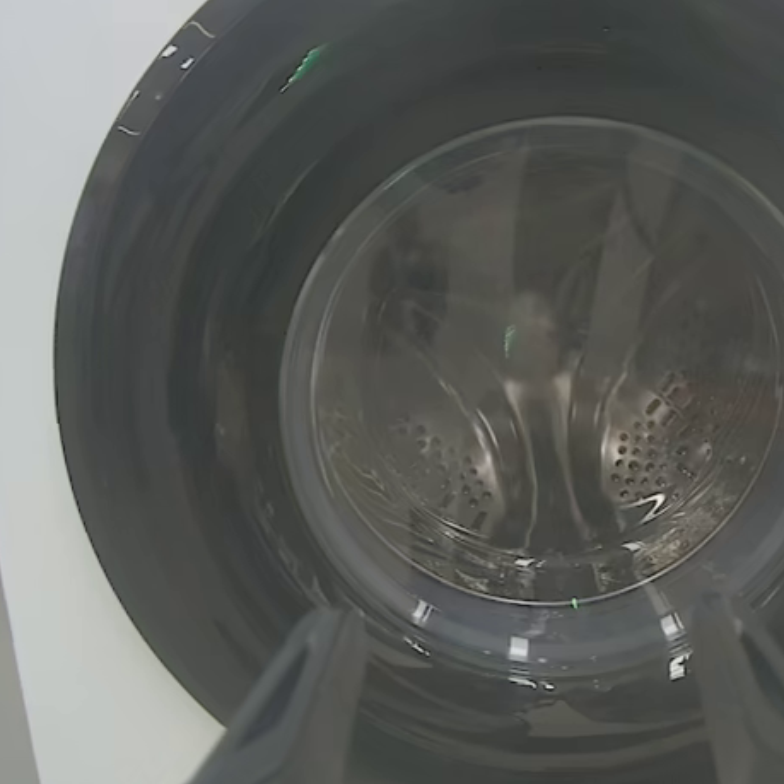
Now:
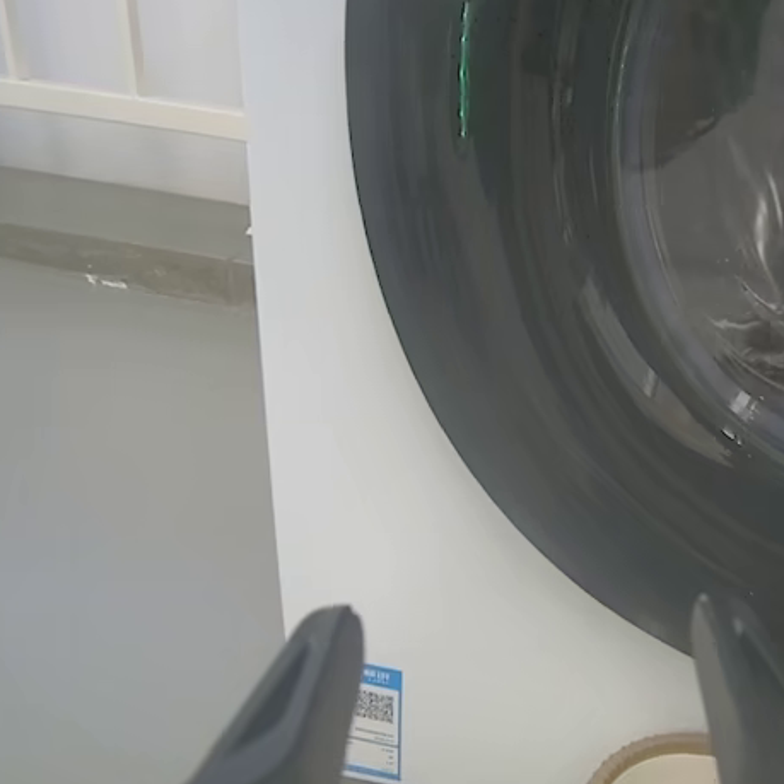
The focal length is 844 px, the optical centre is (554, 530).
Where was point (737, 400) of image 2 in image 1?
[416, 612]
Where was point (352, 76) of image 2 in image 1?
[59, 414]
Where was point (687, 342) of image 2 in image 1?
[373, 574]
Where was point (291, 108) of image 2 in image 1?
[15, 435]
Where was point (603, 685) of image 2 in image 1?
out of view
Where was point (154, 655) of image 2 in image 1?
out of view
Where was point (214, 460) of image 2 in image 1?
out of view
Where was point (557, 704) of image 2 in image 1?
out of view
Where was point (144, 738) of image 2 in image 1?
out of view
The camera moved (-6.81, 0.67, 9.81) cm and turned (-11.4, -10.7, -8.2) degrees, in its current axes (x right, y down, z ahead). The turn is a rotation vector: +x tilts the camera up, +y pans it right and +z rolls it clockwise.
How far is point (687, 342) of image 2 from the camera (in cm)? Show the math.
Match in image 1: (373, 574)
Lens distortion: small
Corrected for the turn = (373, 574) rotated by (11.4, 10.7, 8.2) degrees = (540, 391)
Disparity in x = 540 - 687 = -147 px
Pixels from centre = 540 - 554 = -14 px
Depth = (focal length * move right - pixels from centre * move ahead) / disparity = (844 * (-6.81) - (-14) * 9.81) / (-147) = (-5747.64 - (-137.34)) / (-147) = -5610.3 / (-147) = 38.2 cm
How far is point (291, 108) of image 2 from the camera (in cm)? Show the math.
Match in image 1: (15, 435)
Lens distortion: too large to triangulate
Estimated depth: about 34.1 cm
